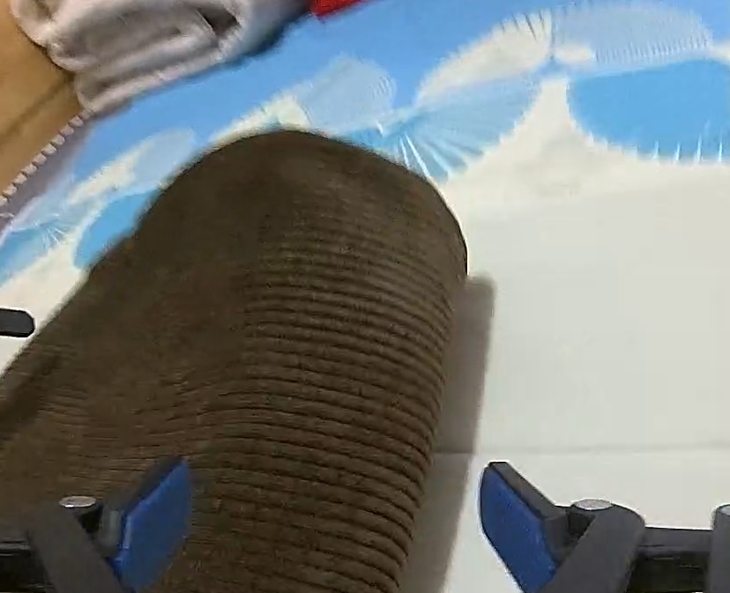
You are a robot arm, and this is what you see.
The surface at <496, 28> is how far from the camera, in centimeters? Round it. About 67 cm
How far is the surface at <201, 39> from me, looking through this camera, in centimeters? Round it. About 104 cm
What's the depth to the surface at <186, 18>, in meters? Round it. About 1.03 m
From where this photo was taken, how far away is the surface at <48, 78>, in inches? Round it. About 49 in
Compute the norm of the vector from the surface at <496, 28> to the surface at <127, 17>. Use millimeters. About 734 mm
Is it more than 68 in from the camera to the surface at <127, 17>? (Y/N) N
